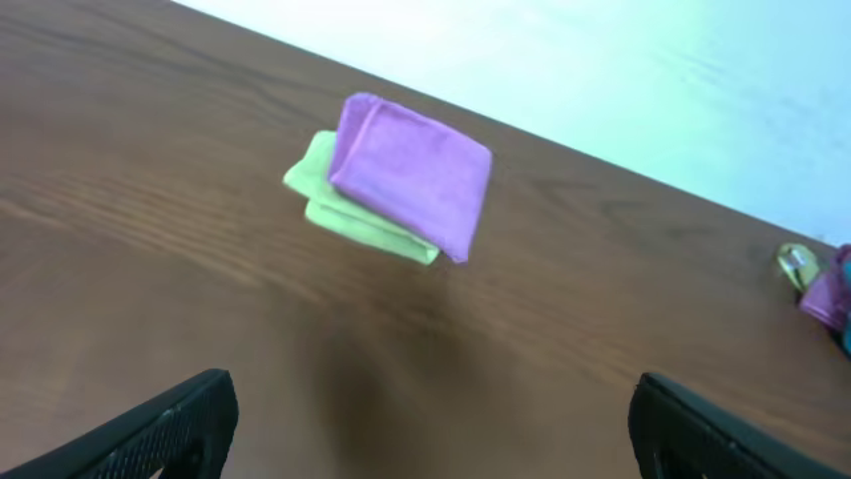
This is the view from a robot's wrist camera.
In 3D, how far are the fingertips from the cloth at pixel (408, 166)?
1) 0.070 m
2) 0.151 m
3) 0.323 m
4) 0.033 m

3

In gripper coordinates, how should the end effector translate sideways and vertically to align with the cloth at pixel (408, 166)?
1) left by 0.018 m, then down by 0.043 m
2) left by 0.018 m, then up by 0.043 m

1

